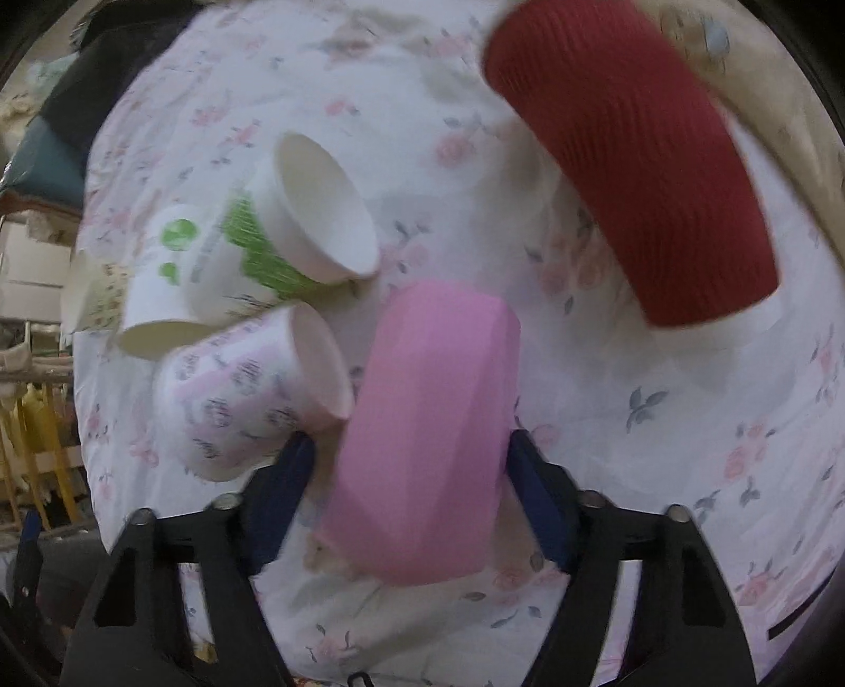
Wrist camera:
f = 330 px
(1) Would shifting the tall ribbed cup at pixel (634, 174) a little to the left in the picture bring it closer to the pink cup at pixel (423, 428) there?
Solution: yes
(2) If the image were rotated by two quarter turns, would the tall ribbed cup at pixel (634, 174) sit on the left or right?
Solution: left
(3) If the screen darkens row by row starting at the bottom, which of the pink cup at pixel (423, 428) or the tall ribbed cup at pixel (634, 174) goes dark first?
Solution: the pink cup
